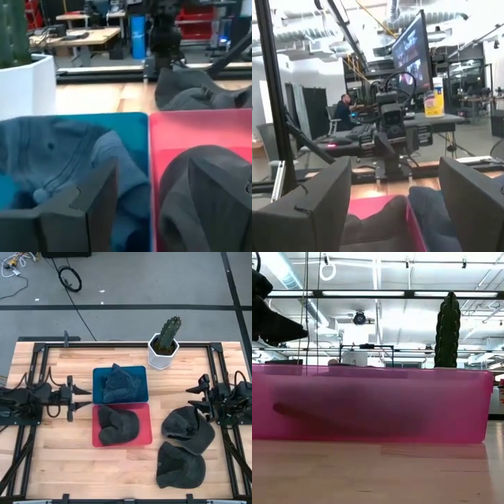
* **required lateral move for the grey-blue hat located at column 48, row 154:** Left
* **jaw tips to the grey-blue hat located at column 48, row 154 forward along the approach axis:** 131 mm
